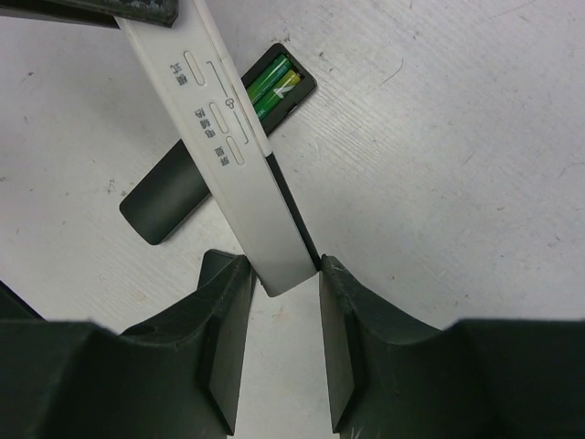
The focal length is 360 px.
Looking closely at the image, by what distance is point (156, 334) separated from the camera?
6.8cm

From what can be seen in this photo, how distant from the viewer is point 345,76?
0.220 metres

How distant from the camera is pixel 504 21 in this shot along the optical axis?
0.669 feet

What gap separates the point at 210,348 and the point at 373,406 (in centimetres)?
3.2

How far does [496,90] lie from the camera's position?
20.8cm

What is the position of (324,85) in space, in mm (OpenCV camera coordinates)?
(21, -82, 222)

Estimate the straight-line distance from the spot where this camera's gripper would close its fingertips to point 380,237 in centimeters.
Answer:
9.8

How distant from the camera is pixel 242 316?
115mm

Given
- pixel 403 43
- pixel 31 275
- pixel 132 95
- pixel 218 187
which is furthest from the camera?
pixel 31 275

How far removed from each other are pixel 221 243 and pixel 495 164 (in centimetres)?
17.8

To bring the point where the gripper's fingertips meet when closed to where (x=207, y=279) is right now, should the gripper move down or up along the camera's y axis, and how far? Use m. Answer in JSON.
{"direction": "down", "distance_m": 0.022}

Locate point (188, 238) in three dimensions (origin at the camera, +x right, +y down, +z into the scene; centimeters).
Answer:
(-6.9, 1.4, 24.6)

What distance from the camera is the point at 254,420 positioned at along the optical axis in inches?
9.96

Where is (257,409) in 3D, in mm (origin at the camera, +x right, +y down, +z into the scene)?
(-23, 134, 252)

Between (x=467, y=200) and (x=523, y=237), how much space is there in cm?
4.0

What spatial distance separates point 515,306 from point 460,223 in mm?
62

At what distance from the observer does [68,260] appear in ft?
0.858

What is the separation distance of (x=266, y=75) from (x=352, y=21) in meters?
0.061

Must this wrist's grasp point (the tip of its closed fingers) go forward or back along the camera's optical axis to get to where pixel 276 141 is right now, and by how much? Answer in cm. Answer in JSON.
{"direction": "forward", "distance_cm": 8.1}

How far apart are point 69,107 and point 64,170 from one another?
4.4cm

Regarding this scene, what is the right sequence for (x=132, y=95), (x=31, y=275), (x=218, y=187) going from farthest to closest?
(x=31, y=275), (x=132, y=95), (x=218, y=187)

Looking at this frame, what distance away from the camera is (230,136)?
11.5 centimetres

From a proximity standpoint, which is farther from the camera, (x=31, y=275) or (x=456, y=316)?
(x=31, y=275)

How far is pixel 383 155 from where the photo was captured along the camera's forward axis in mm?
221

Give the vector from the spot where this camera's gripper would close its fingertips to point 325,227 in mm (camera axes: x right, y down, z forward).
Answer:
(25, -13, 82)

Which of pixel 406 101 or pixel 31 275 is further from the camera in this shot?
pixel 31 275

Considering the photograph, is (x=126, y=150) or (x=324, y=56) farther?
(x=126, y=150)
